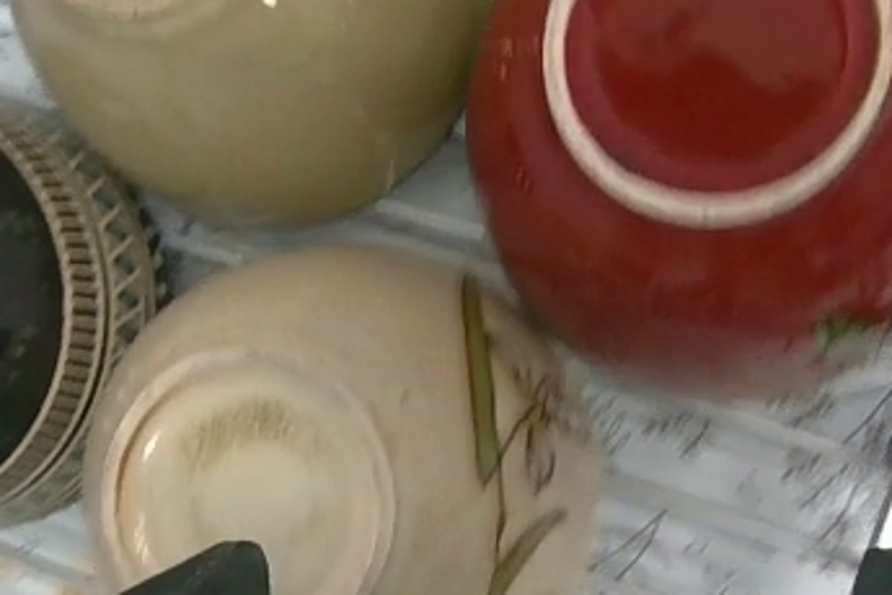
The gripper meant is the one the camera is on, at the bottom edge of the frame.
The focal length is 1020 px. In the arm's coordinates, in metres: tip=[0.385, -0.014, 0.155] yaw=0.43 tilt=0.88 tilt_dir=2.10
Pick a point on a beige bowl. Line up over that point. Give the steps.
Beige bowl: at (339, 407)
Spot straight below the gripper: (624, 510)
Error right in the image ≈ -0.046 m
Error up in the image ≈ 0.025 m
Image right, in the arm's axes = (cos(yaw), sin(yaw)) = (cos(0.43), sin(0.43)) = (0.909, 0.417)
Image up, in the arm's axes = (-sin(yaw), cos(yaw)) = (-0.417, 0.909)
Move = error right × image right + error up × image up = -0.046 × (0.909, 0.417) + 0.025 × (-0.417, 0.909) = (-0.052, 0.004) m
Goal = tip + move = (0.385, -0.014) + (-0.052, 0.004) = (0.333, -0.010) m
Length of the move = √((-0.052)² + 0.004²) = 0.052 m
Lined up before the move (within 0.02 m)? 0.052 ≥ 0.02, so no
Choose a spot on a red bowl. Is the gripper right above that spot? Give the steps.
Red bowl: at (735, 102)
Spot straight below the gripper: (624, 510)
Error right in the image ≈ 0.026 m
Error up in the image ≈ 0.076 m
Image right, in the arm's axes = (cos(yaw), sin(yaw)) = (cos(0.43), sin(0.43)) = (0.909, 0.417)
Image up, in the arm's axes = (-sin(yaw), cos(yaw)) = (-0.417, 0.909)
Move = error right × image right + error up × image up = 0.026 × (0.909, 0.417) + 0.076 × (-0.417, 0.909) = (-0.008, 0.080) m
Goal = tip + move = (0.385, -0.014) + (-0.008, 0.080) = (0.377, 0.066) m
Length of the move = √((-0.008)² + 0.080²) = 0.080 m
Lined up (within 0.02 m)? 0.080 ≥ 0.02, so no
